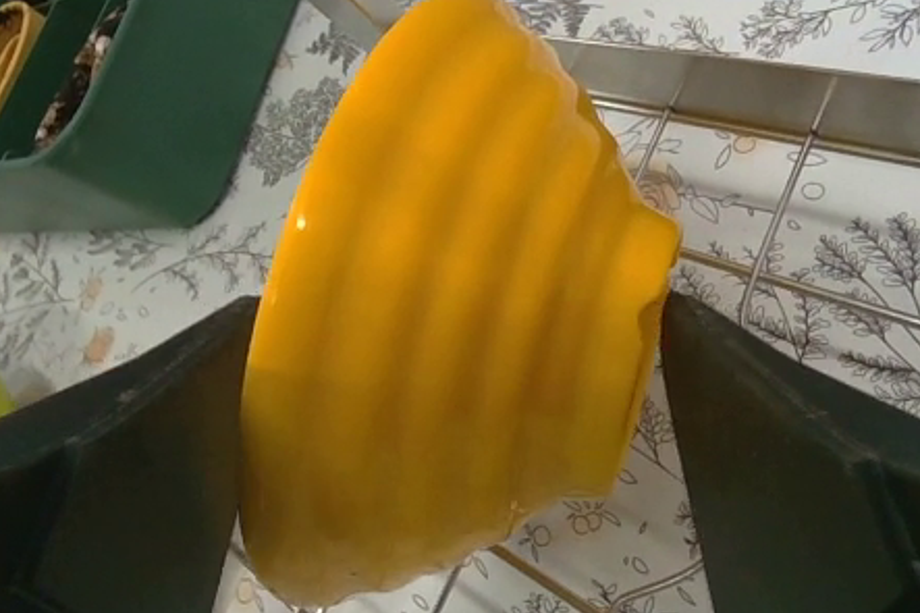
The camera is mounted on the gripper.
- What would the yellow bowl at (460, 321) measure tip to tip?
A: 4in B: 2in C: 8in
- A: 4in
